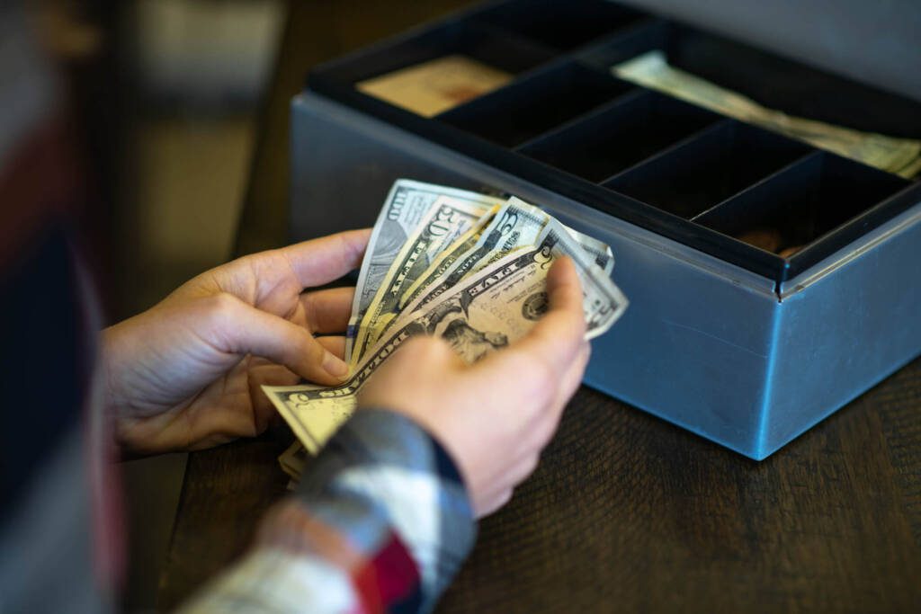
the fan of banknotes distance to camera (mm): 764
